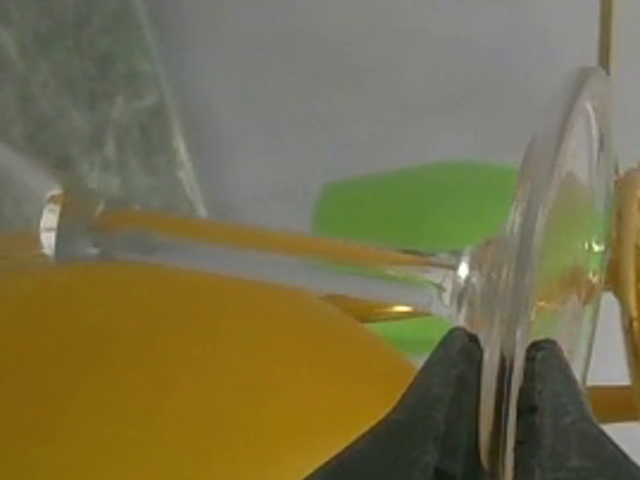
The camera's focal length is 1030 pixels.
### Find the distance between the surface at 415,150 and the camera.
671 mm

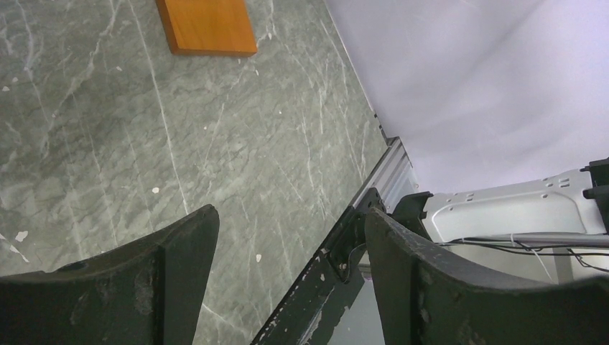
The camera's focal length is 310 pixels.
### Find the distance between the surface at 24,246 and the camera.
249 mm

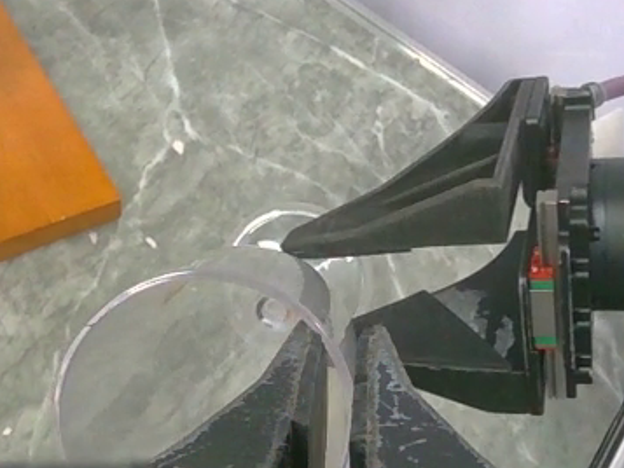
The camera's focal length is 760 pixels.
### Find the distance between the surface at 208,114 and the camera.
515 mm

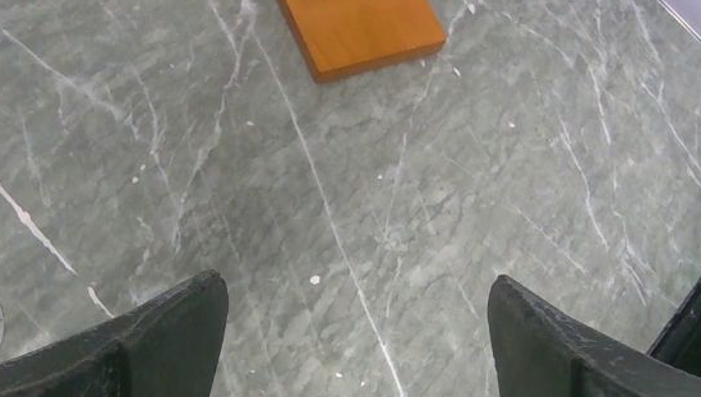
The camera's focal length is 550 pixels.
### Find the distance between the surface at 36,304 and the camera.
358 mm

